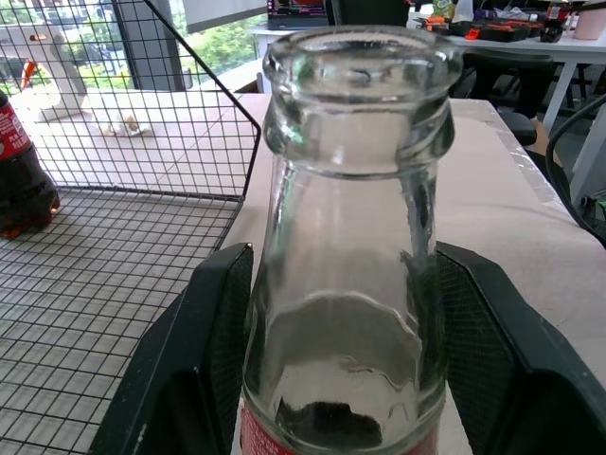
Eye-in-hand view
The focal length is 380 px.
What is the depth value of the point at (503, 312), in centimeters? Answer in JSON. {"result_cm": 6.4}
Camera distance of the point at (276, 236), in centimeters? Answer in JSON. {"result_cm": 7.8}
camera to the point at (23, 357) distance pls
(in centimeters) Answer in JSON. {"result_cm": 21.6}
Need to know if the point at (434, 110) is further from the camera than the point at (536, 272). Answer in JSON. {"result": false}
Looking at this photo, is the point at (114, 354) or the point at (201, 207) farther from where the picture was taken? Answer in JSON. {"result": "point at (201, 207)"}
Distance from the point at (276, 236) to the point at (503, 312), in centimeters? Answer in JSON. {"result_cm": 4.4}
